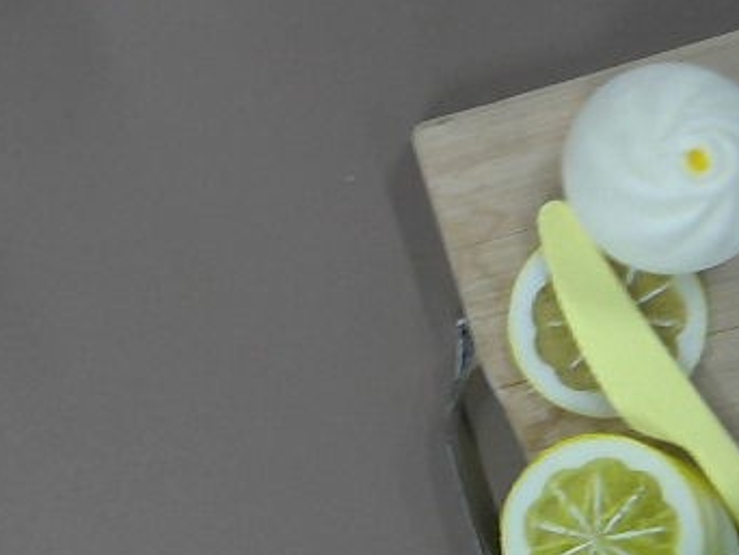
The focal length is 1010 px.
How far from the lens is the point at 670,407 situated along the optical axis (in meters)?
0.298

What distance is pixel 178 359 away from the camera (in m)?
0.332

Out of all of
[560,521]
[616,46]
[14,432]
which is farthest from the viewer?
[14,432]

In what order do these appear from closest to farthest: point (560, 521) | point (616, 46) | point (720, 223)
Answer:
point (720, 223)
point (560, 521)
point (616, 46)

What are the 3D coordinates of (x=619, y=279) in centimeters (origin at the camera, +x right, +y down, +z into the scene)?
(7.4, 0.1, 29.9)

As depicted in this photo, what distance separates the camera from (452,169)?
30.8 centimetres

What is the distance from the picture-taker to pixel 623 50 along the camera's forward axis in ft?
1.040

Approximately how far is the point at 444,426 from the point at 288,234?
0.262ft

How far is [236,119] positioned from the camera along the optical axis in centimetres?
32.7

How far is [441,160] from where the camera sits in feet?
1.010

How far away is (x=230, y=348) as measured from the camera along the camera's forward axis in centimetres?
33.1

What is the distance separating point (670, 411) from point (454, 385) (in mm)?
66

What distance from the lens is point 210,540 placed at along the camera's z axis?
1.099 feet

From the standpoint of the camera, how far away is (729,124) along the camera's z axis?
26.7 centimetres

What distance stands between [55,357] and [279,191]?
9.4cm

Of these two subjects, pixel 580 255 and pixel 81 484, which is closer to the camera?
pixel 580 255

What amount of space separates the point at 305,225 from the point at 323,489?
0.086 meters

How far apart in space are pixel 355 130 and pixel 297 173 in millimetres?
24

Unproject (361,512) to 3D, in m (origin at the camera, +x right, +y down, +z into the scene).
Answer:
(-0.003, 0.076, 0.331)

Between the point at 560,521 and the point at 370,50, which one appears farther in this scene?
the point at 370,50

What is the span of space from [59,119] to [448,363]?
151 mm

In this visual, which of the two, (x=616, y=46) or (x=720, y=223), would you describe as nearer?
(x=720, y=223)

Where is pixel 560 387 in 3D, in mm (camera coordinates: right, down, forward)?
(57, 33, 304)
